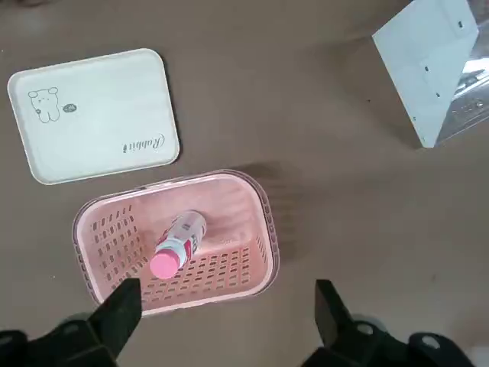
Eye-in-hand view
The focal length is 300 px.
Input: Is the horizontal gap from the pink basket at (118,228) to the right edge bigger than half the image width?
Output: yes
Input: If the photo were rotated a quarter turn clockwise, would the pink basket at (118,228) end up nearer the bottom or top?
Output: top
